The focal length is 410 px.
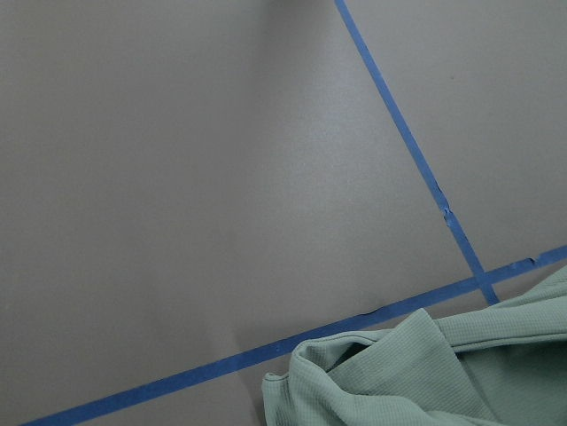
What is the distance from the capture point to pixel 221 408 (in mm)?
263

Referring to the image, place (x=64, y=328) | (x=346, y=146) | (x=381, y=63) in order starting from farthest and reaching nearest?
(x=381, y=63)
(x=346, y=146)
(x=64, y=328)

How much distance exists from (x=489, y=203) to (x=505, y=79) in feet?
0.474

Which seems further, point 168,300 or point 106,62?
point 106,62

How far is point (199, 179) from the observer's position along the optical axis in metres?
0.328

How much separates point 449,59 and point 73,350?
0.411m

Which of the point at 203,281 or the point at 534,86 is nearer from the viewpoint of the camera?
the point at 203,281

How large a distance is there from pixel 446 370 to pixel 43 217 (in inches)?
12.22

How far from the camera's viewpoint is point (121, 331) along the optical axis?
27.8 centimetres

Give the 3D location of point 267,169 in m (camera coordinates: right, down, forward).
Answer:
(-0.014, -0.038, 0.337)

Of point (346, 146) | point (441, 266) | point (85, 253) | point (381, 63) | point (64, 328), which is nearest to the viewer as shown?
point (64, 328)

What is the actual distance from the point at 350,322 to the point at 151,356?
0.138 metres

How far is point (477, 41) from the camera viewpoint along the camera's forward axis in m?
0.421

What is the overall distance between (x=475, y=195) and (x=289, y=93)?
183 mm

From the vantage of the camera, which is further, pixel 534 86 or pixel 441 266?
pixel 534 86

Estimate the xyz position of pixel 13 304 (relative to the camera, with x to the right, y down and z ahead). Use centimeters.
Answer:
(-18.4, 6.1, 27.9)

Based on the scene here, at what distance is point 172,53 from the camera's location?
37.6 cm

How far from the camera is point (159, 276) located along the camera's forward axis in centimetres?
29.4

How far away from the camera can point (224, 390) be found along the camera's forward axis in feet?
0.881

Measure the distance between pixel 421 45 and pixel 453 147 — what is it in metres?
0.119

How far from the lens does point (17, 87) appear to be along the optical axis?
34.6 centimetres

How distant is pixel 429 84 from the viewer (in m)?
0.391

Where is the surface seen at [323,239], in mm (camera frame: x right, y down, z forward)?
(31, 18, 317)
